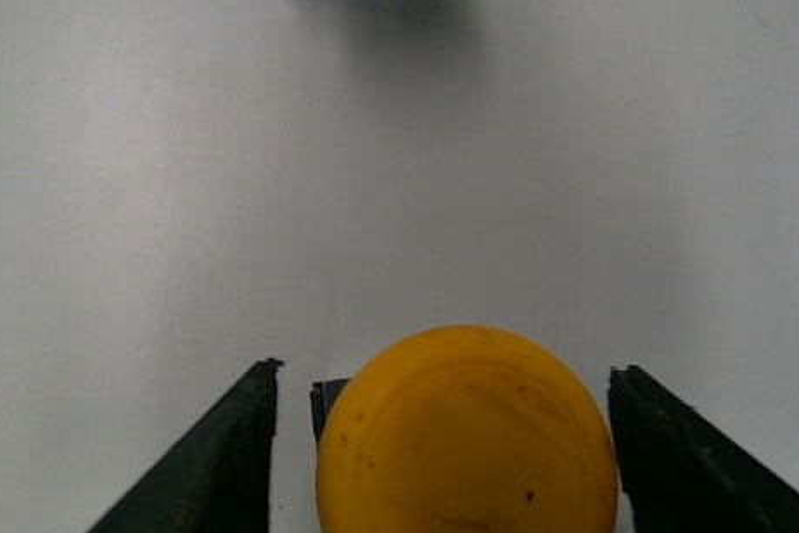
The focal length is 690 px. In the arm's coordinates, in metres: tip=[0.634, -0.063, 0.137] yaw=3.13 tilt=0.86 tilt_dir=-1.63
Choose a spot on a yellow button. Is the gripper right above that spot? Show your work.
Yellow button: at (466, 481)
Spot straight below the gripper: (430, 383)
Error right in the image ≈ 0.002 m
Error up in the image ≈ -0.013 m
Image right, in the arm's axes = (cos(yaw), sin(yaw)) = (cos(3.13), sin(3.13)) = (-1.000, 0.012)
Image up, in the arm's axes = (-sin(yaw), cos(yaw)) = (-0.012, -1.000)
Move = error right · image right + error up · image up = 0.002 · (-1.000, 0.012) + (-0.013) · (-0.012, -1.000) = (-0.002, 0.013) m
Goal = tip + move = (0.634, -0.063) + (-0.002, 0.013) = (0.632, -0.050) m
Distance to move = √((-0.002)² + 0.013²) = 0.013 m
Lined up (within 0.02 m)? 0.013 < 0.02, so yes
